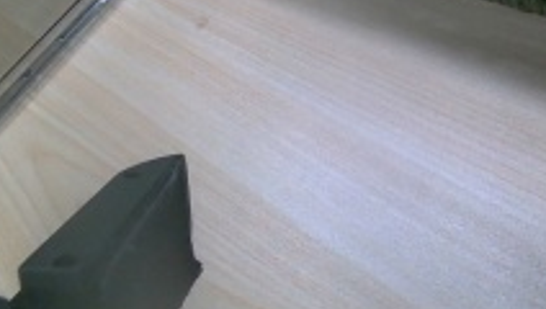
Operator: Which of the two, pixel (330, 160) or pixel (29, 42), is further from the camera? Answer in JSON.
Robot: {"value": "pixel (29, 42)"}
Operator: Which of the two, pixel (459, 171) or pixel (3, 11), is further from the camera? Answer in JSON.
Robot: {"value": "pixel (3, 11)"}
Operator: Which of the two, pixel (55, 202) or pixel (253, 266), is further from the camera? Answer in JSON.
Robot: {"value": "pixel (55, 202)"}
